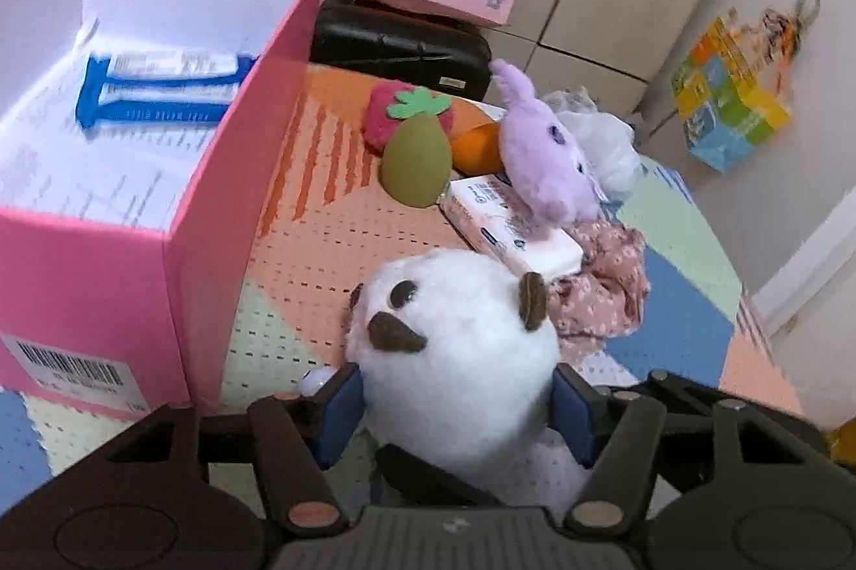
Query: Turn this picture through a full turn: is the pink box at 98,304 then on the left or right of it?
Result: Left
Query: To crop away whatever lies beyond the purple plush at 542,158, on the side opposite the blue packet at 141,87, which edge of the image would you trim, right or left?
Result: Right
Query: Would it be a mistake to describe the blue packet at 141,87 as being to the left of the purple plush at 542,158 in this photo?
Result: No
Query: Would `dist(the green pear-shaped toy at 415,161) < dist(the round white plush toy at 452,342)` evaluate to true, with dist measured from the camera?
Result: No
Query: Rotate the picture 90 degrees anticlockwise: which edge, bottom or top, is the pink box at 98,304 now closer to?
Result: Bottom
